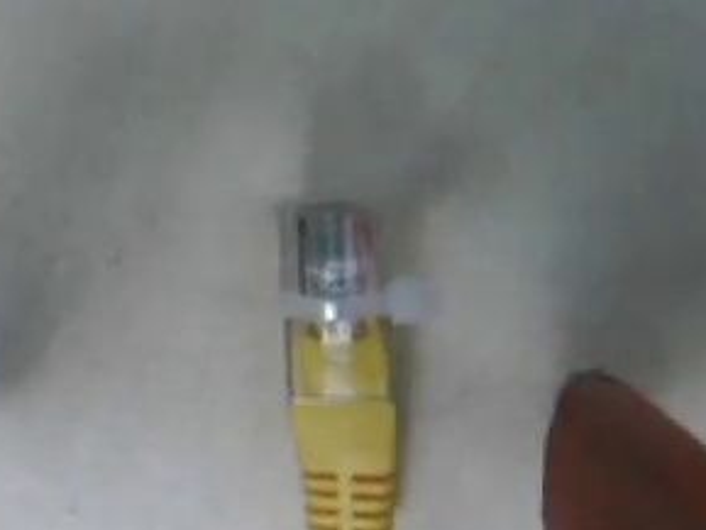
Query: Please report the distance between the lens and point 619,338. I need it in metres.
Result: 0.139m
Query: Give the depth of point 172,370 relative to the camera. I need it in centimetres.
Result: 13.7cm
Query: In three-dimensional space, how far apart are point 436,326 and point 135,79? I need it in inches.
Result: 1.7in
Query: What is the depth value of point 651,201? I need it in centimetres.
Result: 13.8cm
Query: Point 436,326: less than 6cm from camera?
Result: no
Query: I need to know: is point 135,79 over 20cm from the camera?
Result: no
